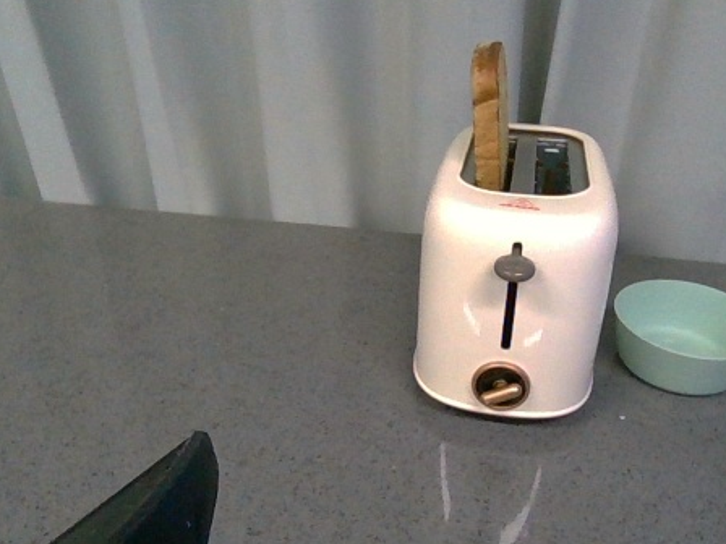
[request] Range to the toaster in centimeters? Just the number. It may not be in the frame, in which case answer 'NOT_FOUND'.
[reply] 39.3
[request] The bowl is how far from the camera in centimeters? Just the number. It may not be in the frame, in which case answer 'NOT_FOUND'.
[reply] 55.2
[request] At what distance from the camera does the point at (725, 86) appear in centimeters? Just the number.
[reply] 60.2
